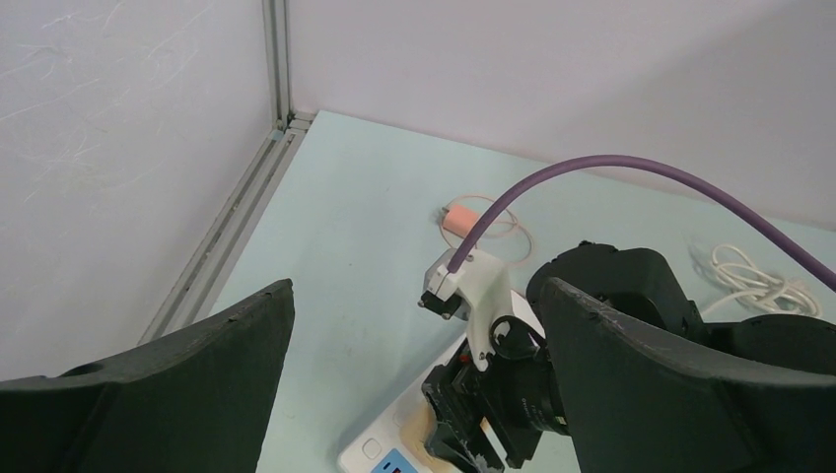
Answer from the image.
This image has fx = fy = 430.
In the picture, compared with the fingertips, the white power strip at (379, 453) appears lower.
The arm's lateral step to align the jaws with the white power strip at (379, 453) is 4 cm left.
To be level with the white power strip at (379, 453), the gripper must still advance 2 cm.
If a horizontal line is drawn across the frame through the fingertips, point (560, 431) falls below it.
